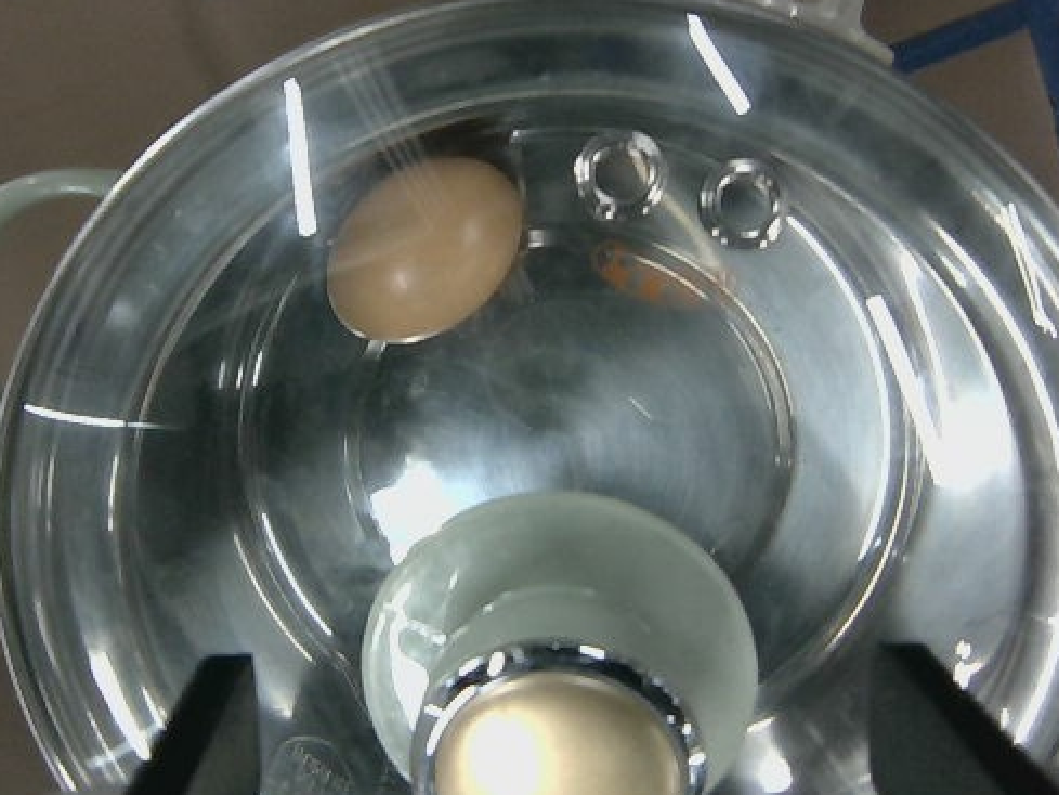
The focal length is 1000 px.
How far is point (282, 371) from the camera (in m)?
0.28
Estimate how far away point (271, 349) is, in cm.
27.4
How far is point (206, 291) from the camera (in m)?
0.23
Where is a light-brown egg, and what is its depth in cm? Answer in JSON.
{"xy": [425, 250], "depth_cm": 26.0}
